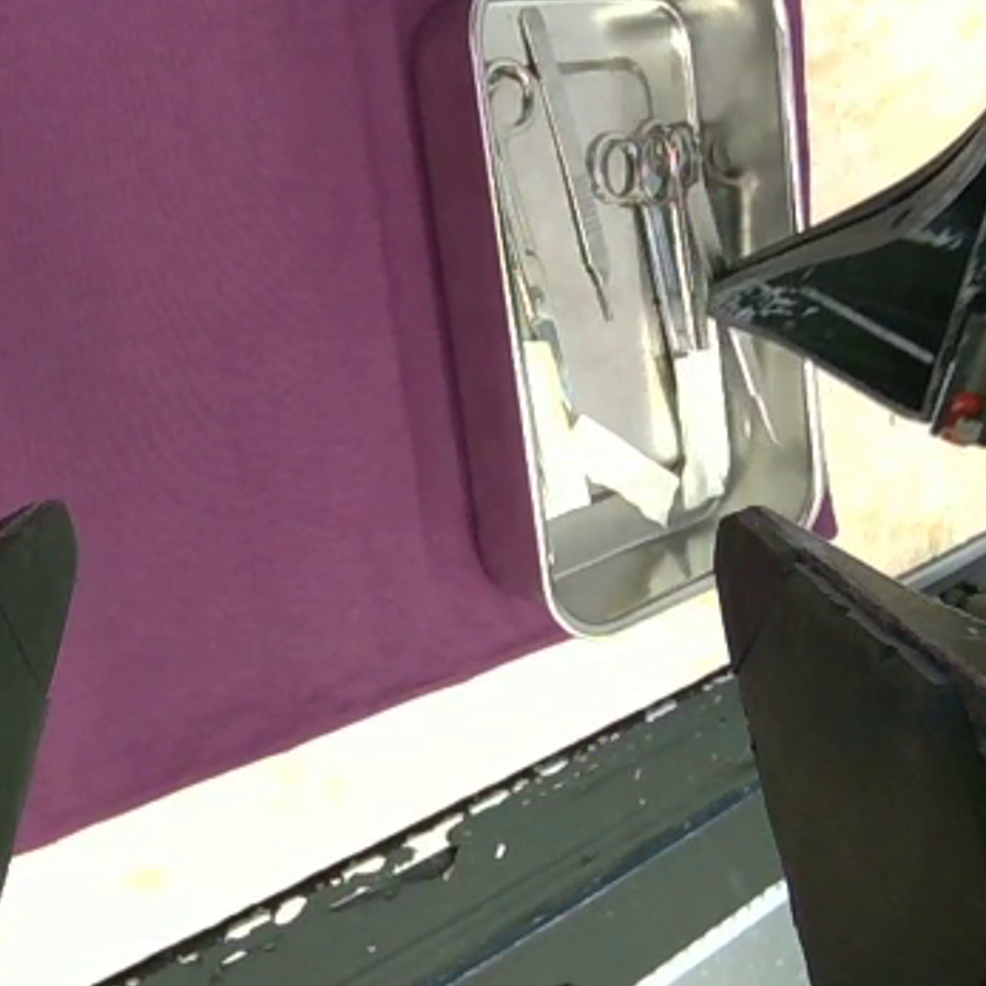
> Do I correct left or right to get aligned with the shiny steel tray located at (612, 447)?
right
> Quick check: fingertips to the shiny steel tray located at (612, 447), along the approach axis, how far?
193 mm
